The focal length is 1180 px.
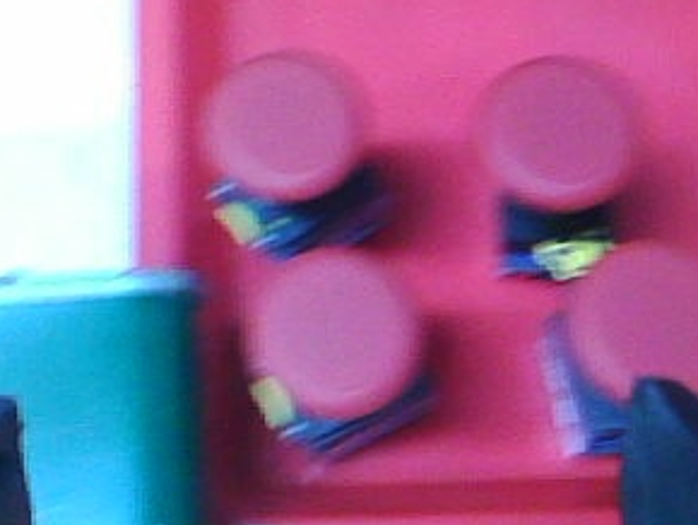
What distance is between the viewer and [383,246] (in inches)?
13.53

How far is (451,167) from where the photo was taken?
0.351 m

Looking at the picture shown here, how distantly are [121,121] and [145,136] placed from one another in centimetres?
3.9

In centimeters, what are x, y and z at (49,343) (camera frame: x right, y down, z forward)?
(-6.7, 1.8, 26.8)

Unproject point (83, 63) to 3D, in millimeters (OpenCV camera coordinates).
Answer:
(-84, -62, 367)

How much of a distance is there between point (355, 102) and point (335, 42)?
3.63 inches

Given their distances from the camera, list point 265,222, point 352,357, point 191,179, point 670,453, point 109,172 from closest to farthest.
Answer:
1. point 670,453
2. point 352,357
3. point 265,222
4. point 191,179
5. point 109,172

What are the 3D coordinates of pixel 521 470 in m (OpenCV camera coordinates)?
(0.046, 0.055, 0.324)

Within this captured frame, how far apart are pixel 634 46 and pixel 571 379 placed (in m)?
0.116

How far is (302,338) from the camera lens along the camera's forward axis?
260mm

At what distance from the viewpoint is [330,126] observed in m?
0.274

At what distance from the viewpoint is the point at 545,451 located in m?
0.326

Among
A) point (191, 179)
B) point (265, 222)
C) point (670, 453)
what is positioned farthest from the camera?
point (191, 179)

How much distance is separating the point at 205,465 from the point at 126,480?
0.066 ft

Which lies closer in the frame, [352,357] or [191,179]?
[352,357]

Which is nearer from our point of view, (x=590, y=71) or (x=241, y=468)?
(x=590, y=71)

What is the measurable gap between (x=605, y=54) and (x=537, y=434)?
117 mm

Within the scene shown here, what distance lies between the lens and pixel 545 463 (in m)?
0.325

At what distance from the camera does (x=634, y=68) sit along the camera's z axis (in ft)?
1.173

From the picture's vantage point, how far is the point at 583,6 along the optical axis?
1.194 feet

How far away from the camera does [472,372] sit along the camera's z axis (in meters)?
0.333

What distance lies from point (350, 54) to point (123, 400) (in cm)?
14.5

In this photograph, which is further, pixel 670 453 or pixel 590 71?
pixel 590 71
